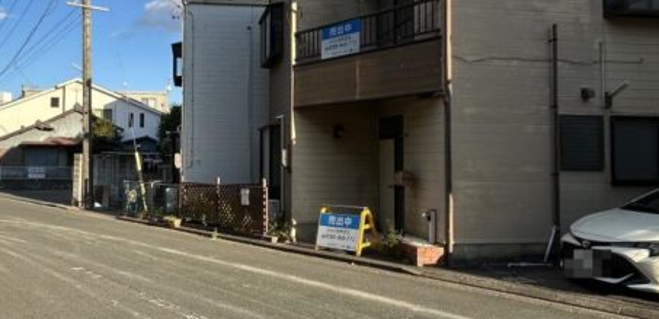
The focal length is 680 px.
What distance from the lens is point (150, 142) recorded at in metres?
43.2

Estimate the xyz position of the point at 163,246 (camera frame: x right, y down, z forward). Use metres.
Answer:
(-3.36, 1.76, 13.43)

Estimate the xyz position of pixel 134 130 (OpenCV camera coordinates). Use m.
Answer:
(-15.70, -2.35, 53.05)

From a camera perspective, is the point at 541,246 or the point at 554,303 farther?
the point at 541,246

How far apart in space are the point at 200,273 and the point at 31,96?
54.9 metres

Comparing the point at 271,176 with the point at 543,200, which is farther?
the point at 271,176

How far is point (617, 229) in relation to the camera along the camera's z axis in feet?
29.3

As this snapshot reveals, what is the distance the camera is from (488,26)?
1192 cm

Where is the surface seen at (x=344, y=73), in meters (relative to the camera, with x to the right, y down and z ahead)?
(0.27, -1.75, 13.82)

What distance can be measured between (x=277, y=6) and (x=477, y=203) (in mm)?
8107

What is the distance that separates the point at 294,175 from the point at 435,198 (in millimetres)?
4060

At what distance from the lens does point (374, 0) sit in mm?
16218

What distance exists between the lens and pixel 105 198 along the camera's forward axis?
2706cm

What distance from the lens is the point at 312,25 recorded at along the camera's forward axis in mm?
15830

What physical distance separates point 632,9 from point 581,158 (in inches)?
106

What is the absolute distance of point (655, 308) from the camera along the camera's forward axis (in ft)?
26.5

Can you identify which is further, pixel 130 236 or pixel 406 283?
pixel 130 236

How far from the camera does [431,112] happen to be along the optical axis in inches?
487

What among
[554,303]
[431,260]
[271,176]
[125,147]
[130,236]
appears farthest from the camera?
[125,147]

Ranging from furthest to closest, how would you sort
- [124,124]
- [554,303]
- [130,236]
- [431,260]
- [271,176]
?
[124,124], [271,176], [130,236], [431,260], [554,303]

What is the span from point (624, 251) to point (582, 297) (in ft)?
2.44

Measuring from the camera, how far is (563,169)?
1198cm

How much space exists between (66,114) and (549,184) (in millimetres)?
47602
